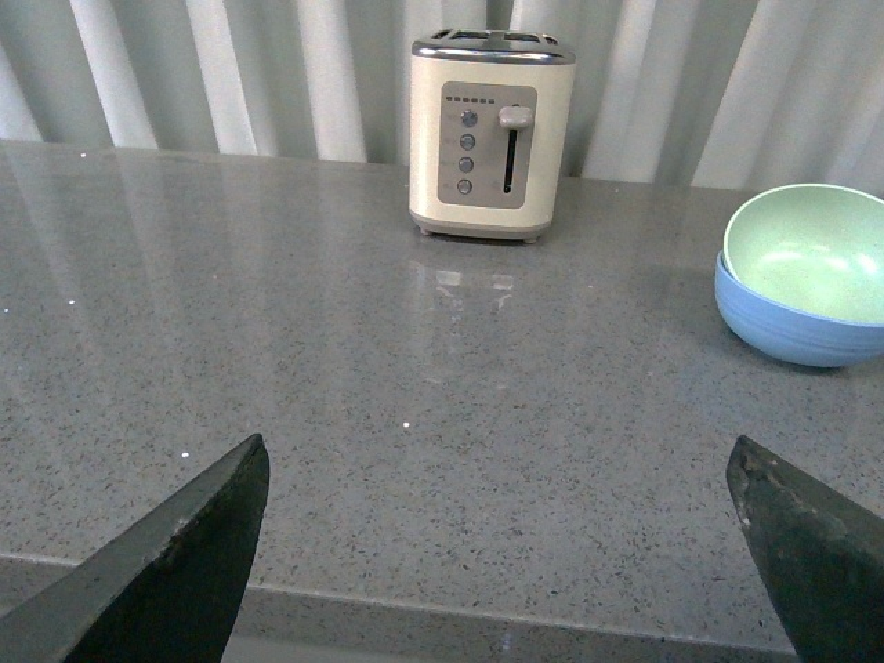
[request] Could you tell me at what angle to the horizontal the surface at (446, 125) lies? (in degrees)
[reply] 88 deg
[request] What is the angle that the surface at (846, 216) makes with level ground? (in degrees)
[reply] 83 deg
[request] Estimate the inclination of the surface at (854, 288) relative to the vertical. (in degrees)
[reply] 36 deg
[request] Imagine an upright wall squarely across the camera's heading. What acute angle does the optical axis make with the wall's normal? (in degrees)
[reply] 31 deg
